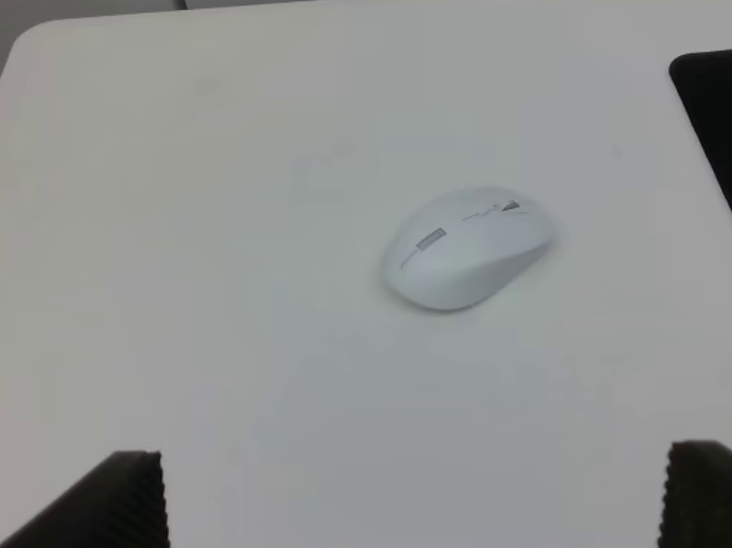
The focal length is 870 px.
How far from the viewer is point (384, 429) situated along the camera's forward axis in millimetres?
390

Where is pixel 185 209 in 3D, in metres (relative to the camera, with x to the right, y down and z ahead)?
(-0.098, -0.035, 0.478)

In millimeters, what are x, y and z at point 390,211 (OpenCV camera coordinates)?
(13, -34, 473)

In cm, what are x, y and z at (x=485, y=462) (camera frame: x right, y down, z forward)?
(5.2, 8.1, 37.9)

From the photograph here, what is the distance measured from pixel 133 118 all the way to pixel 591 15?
0.303 metres

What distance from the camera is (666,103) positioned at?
0.523 meters

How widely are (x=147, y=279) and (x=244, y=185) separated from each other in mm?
79

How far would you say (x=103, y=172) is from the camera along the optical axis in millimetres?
497

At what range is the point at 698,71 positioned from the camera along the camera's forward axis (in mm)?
536

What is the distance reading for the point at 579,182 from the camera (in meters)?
0.482

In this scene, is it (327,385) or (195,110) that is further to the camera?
(195,110)

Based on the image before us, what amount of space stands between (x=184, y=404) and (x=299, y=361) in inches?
2.19

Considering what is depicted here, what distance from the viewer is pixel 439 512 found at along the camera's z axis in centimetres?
36.5

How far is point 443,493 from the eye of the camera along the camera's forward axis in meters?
0.370

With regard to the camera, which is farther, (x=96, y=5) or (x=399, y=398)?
(x=96, y=5)

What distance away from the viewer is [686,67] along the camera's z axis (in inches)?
21.18

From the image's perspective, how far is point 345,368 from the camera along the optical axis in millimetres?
411

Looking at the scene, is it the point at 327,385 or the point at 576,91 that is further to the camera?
the point at 576,91

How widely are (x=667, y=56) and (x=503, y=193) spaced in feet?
0.547

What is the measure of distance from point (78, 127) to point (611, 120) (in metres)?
0.314

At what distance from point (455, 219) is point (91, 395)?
0.198 meters
